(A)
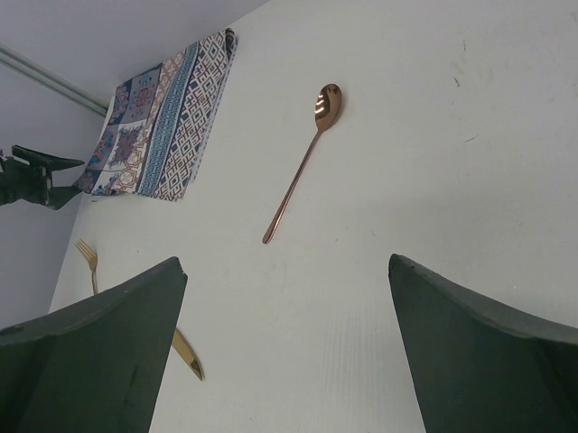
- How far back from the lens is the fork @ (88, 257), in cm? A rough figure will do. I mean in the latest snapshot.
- 69 cm
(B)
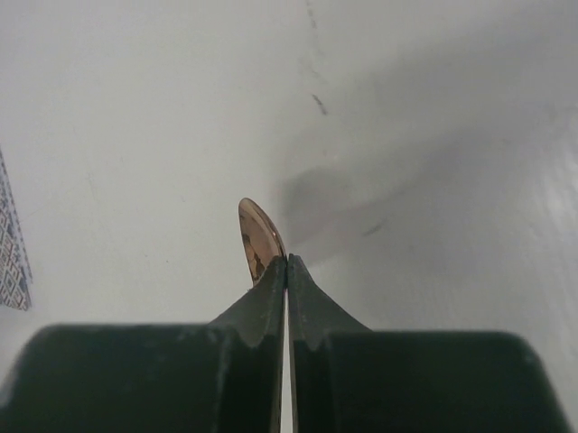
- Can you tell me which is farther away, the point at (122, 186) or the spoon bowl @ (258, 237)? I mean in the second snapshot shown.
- the point at (122, 186)
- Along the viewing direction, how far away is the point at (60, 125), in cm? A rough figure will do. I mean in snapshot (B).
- 31 cm
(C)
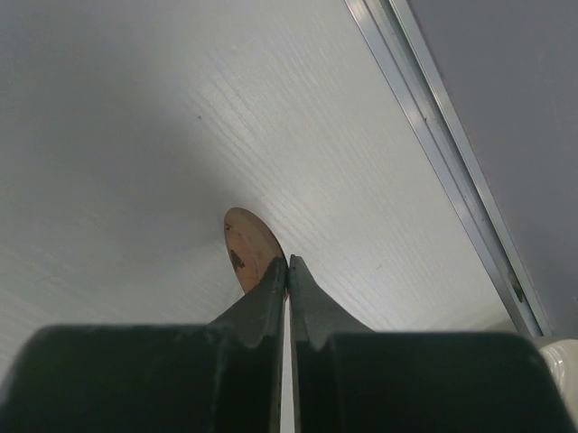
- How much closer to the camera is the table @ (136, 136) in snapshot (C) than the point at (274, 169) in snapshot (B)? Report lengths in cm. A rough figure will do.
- 6 cm
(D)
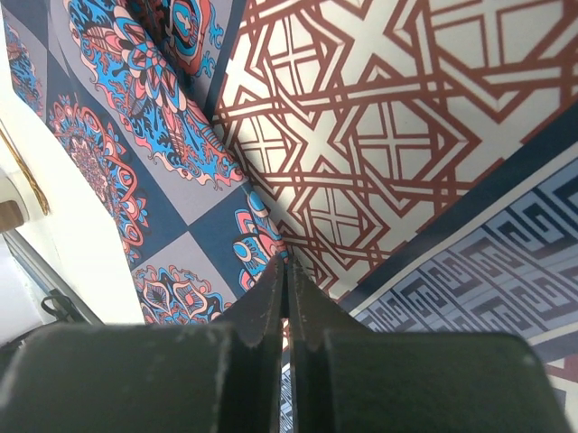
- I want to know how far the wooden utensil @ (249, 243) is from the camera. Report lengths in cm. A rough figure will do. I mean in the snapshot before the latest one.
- 15 cm
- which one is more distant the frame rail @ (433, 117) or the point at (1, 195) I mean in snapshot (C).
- the frame rail @ (433, 117)
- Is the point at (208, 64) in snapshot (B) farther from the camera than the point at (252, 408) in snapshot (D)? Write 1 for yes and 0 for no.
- 1
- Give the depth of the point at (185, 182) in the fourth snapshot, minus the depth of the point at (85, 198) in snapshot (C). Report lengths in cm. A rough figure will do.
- 2 cm
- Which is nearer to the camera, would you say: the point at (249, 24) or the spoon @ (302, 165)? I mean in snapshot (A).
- the spoon @ (302, 165)
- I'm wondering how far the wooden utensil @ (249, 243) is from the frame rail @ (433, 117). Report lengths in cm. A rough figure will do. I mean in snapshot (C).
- 14 cm
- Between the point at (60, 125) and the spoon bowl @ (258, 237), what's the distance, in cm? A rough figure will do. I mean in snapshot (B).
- 26 cm
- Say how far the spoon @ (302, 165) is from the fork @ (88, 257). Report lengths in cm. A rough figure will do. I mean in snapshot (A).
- 50 cm
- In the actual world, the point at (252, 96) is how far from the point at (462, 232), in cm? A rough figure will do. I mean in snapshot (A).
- 37 cm
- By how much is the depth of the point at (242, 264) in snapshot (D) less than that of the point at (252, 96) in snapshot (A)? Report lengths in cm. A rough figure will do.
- 38 cm
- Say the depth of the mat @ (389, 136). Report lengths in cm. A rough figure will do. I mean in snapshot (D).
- 10 cm
